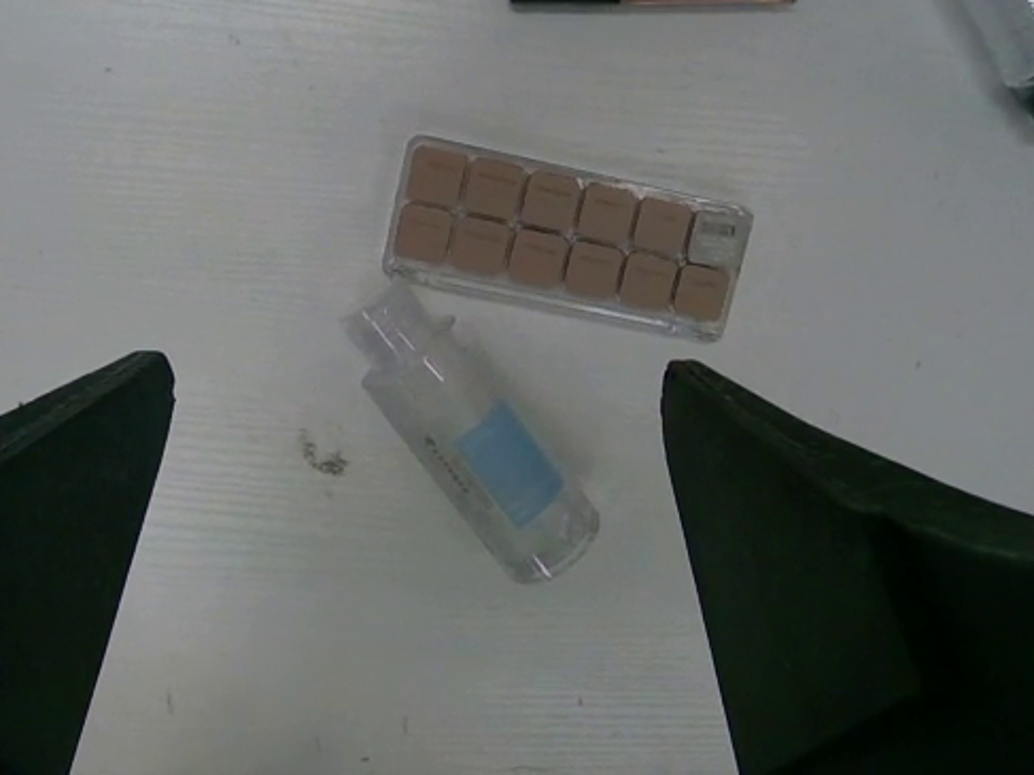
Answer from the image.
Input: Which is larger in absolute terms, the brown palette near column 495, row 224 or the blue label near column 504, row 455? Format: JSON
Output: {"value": "brown palette"}
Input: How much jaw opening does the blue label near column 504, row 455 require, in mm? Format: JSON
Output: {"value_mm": 22}
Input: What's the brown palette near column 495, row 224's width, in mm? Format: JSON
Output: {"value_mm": 50}
